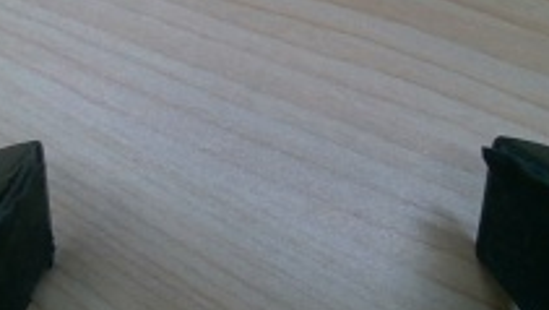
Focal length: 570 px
Input: Estimate the distance from the camera to the spot at (474, 293).
Output: About 10.3 centimeters
Input: The spot at (308, 274) closer than 20 centimeters to the lens?
Output: Yes
Input: How far are the spot at (133, 71) and the spot at (308, 274) from each other?
Output: About 5.5 centimeters
Input: In this picture, how far from the camera is the spot at (133, 71)?
Output: About 11.8 centimeters
